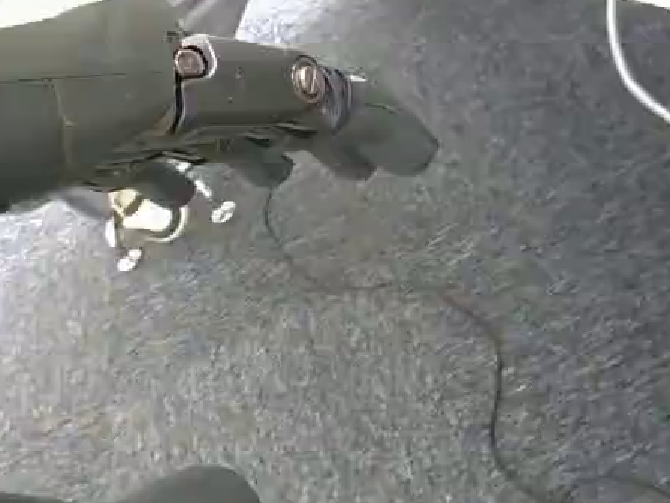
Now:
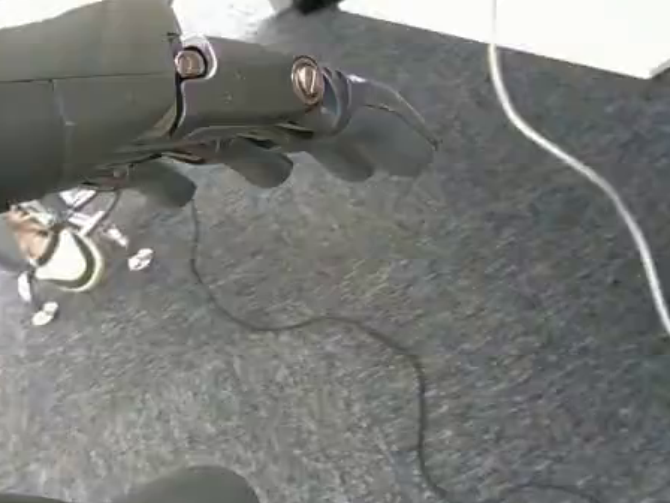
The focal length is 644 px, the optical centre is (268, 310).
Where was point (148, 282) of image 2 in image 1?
[230, 235]
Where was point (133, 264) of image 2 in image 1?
[217, 216]
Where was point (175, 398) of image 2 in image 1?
[248, 354]
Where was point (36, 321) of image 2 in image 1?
[121, 267]
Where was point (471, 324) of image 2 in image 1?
[560, 301]
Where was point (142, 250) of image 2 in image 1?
[226, 203]
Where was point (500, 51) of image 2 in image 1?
[621, 4]
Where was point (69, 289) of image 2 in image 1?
[153, 239]
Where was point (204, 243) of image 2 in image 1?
[288, 198]
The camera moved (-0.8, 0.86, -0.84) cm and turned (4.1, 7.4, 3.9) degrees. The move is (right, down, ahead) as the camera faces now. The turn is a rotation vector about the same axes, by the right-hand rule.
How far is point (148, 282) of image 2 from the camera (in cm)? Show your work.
Same point in image 1: (230, 235)
Lens distortion: small
Without the rotation = (230, 235) rotated by (-4.1, -7.4, -3.9) degrees = (142, 286)
Parallax in x = 142 - 148 = -6 px, too small to triangulate
Estimated depth ≈ 113.1 cm
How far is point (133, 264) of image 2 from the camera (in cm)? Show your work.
Same point in image 1: (217, 216)
Lens distortion: small
Without the rotation = (217, 216) rotated by (-4.1, -7.4, -3.9) degrees = (128, 268)
Parallax in x = 128 - 133 = -5 px, too small to triangulate
Estimated depth ≈ 117.4 cm
